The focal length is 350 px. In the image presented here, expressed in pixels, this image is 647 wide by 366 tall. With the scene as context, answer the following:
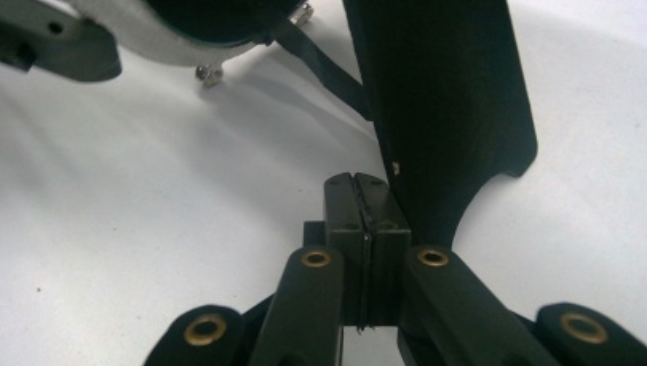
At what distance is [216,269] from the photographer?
0.115 metres

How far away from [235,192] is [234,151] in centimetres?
1.9

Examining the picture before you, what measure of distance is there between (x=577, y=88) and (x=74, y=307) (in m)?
0.206

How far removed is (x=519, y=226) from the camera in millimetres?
116

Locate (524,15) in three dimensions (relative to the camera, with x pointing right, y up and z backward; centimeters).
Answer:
(9.9, 8.3, -16.9)

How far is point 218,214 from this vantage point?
0.411 feet

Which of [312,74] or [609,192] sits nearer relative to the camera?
[609,192]

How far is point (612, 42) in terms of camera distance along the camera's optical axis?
156 millimetres

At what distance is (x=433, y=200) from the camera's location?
3.64 inches

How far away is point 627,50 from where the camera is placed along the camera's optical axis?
0.153 meters

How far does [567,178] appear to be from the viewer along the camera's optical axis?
0.405 feet

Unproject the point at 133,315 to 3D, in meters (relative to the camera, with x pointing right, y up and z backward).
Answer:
(-0.060, -0.042, -0.109)

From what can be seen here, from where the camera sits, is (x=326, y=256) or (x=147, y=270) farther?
(x=147, y=270)

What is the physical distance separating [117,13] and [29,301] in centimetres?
9.7

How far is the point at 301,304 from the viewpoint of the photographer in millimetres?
56

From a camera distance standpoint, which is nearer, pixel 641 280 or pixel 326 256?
pixel 326 256

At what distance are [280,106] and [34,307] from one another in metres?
0.112

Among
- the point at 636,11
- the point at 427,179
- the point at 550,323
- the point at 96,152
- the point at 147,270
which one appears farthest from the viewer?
the point at 636,11

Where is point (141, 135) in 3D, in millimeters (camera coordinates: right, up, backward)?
(-77, 20, -147)

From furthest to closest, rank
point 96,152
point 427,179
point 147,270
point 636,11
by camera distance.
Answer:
point 636,11, point 96,152, point 147,270, point 427,179

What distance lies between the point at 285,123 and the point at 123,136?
0.069m

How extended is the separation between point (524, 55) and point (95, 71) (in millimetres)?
168

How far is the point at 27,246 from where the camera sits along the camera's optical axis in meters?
0.123
